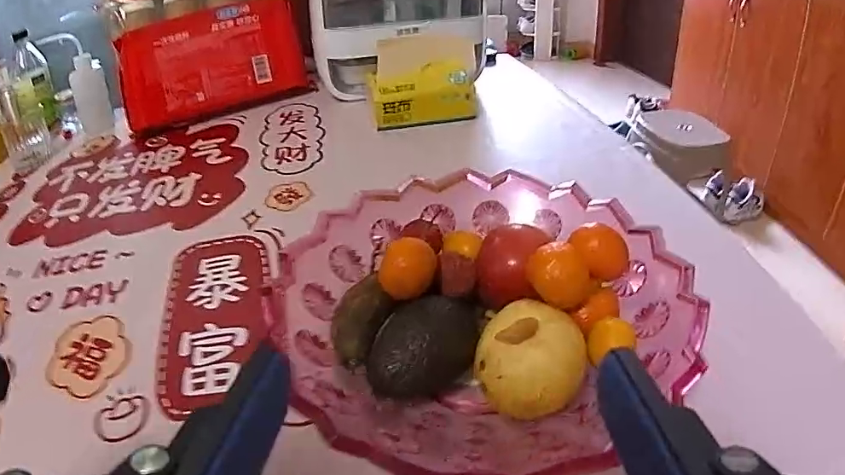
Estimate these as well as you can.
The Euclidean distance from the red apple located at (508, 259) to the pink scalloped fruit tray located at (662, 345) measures 11.7 centimeters.
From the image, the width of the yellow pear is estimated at 6.6 centimeters.
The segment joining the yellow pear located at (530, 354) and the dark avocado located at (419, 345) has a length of 6.6 centimeters.
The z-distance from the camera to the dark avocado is 29.9 centimeters.
